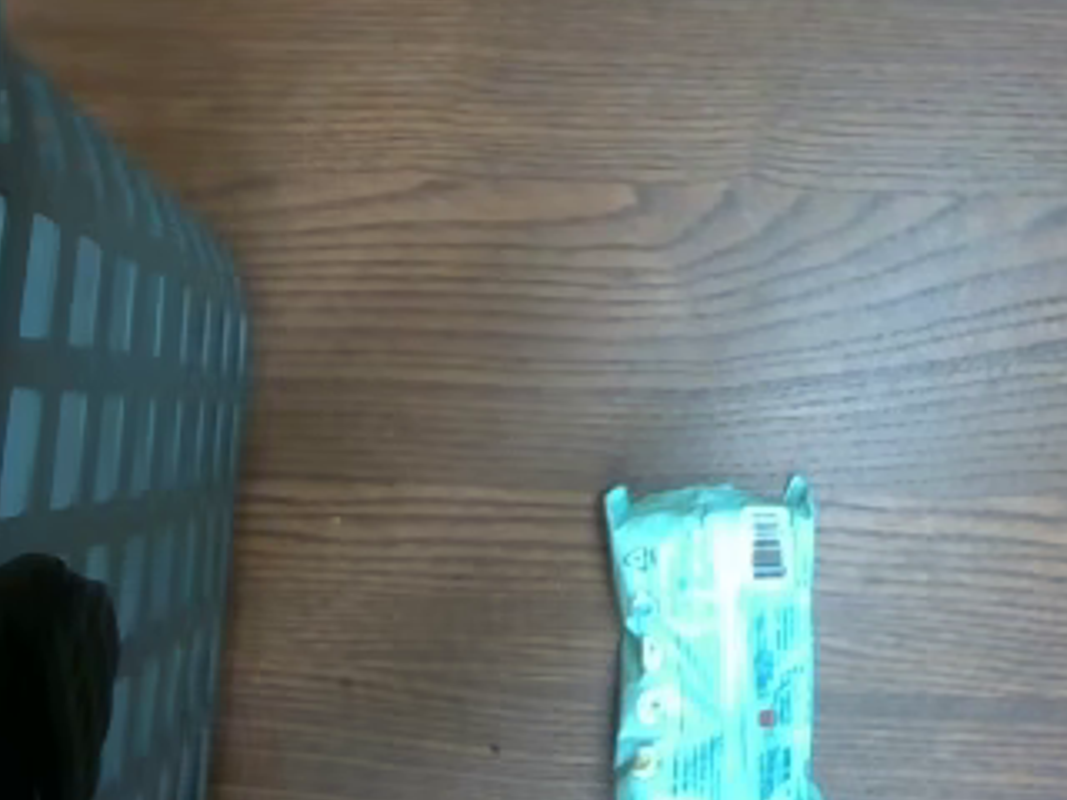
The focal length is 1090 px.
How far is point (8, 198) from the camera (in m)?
0.200
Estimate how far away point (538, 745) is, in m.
0.403
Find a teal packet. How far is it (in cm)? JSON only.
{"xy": [715, 541], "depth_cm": 39.4}
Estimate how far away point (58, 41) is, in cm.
45.5
